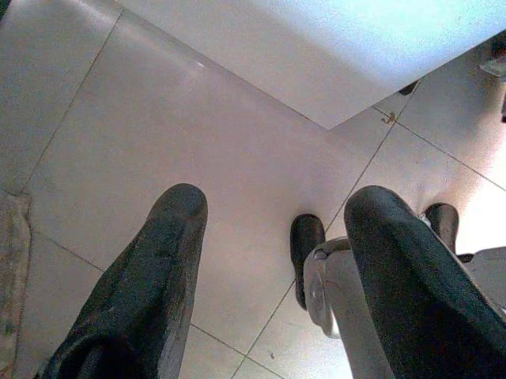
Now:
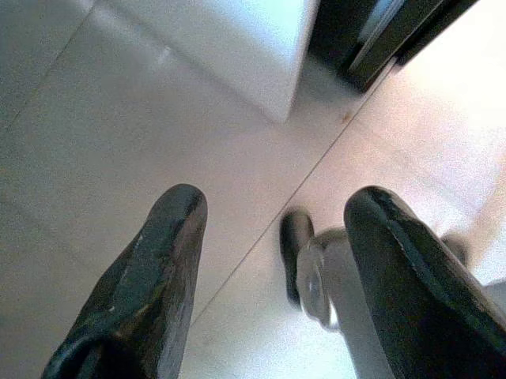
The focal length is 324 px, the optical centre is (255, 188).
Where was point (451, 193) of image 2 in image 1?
[502, 185]
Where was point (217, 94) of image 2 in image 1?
[257, 104]
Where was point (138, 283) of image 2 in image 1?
on the gripper
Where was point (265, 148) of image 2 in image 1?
[311, 157]
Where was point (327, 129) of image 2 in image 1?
[373, 132]
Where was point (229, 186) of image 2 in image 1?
[278, 199]
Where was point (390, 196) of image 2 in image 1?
on the gripper
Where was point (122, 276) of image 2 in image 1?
on the gripper
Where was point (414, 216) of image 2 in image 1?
on the gripper
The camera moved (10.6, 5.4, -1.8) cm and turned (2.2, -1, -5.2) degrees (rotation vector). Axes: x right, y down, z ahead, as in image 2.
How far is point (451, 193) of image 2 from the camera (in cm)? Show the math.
Match in image 1: (502, 185)
Lens distortion: small
Without the rotation = (502, 185) rotated by (-2.2, 1, 5.2) degrees = (510, 220)
Shift in x = 510 - 451 = 59 px
Pixels from centre = 510 - 255 = 255 px
Depth = (focal length * move right - pixels from centre * move ahead) / shift = (324 * 10.6 - 255 * (-1.8)) / 59 = (3434.4 - (-459)) / 59 = 3893.4 / 59 = 66.0 cm
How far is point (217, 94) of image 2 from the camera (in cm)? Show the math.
Match in image 1: (257, 104)
Lens distortion: small
Without the rotation = (257, 104) rotated by (-2.2, 1, 5.2) degrees = (270, 118)
Shift in x = 270 - 217 = 53 px
Pixels from centre = 270 - 255 = 15 px
Depth = (focal length * move right - pixels from centre * move ahead) / shift = (324 * 10.6 - 15 * (-1.8)) / 53 = (3434.4 - (-27)) / 53 = 3461.4 / 53 = 65.3 cm
